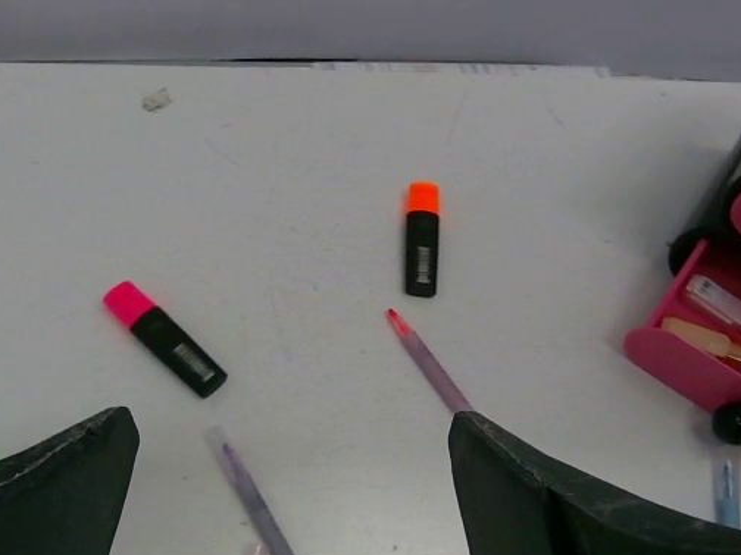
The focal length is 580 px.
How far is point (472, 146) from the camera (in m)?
0.53
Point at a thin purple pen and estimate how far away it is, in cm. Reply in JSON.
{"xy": [259, 511], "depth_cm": 35.6}
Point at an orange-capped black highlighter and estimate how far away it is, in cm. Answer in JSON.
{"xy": [421, 240], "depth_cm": 45.3}
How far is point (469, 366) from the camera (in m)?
0.42
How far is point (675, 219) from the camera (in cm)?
50.6
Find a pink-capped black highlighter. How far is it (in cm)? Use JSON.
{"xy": [163, 338], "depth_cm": 39.6}
